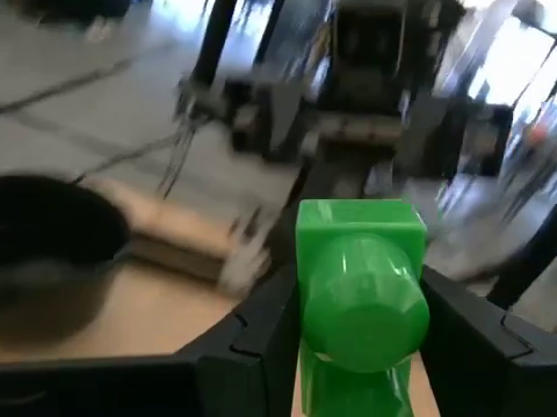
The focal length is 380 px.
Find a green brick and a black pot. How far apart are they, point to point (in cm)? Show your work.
Green brick: pixel (359, 284), depth ≈ 7.6 cm
Black pot: pixel (16, 249), depth ≈ 45.4 cm
Offset in the image plane ≈ 38.0 cm
Depth offset = 45.4 - 7.6 = 37.8 cm
Total distance = √(offset in the image plane² + depth offset²) = √(38.0² + 37.8²) = 53.6 cm
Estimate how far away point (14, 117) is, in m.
2.188
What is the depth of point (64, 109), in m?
2.475
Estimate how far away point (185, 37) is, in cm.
470.7
